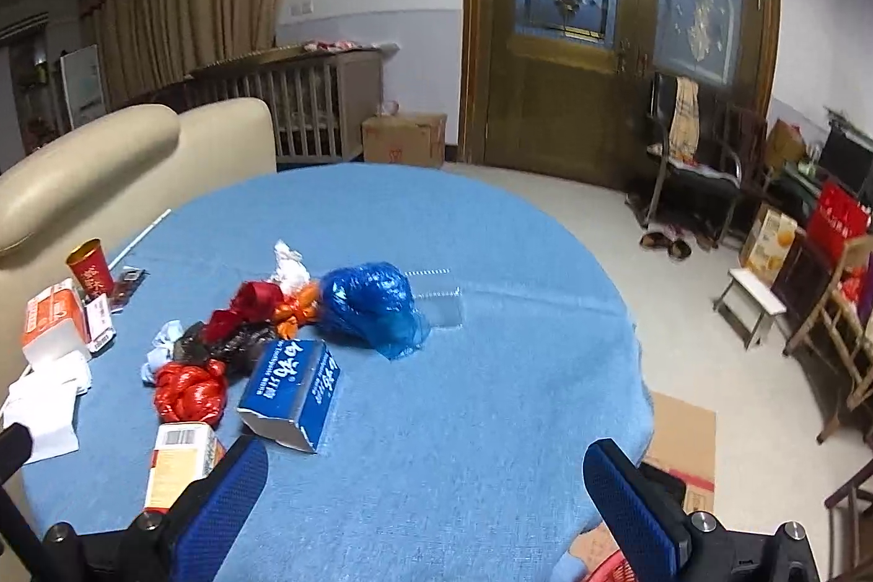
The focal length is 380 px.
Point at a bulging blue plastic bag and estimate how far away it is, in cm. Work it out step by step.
Location: (366, 300)
Edges: (321, 280), (428, 329)
Apparent span = √((428 − 321)² + (329 − 280)²) = 118 px
True span ≈ 11.5 cm
Distance from the camera = focal length × true span ÷ apparent span = 380 × 11.5 ÷ 118 = 37.0 cm
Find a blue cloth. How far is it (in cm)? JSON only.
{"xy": [404, 546], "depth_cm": 23.4}
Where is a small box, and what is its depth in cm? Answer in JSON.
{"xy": [287, 395], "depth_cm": 28.1}
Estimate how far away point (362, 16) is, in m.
1.917
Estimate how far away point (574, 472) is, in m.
0.274
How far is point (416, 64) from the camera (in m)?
2.108
